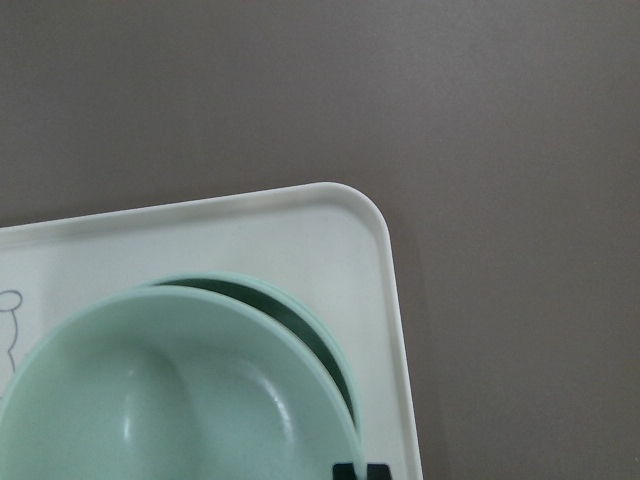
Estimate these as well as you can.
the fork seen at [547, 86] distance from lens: fork not visible
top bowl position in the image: [170, 400]
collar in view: false
